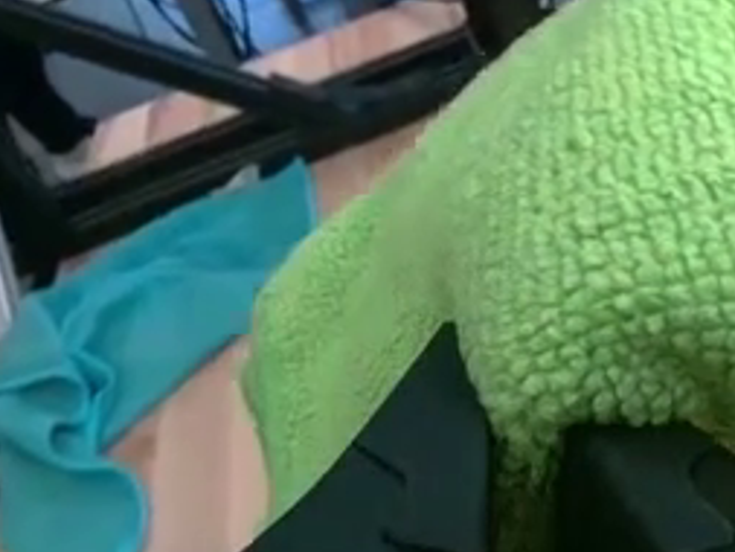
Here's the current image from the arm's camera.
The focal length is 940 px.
farther object (pixel (527, 341) | pixel (207, 268)): Pixel (207, 268)
depth margin pixel (210, 326) over pixel (120, 524): 8 centimeters
pixel (190, 225) depth value: 64 centimeters
lens-to-pixel (196, 283) distance: 59 centimeters
sensor-to-pixel (527, 411) distance: 8 centimeters
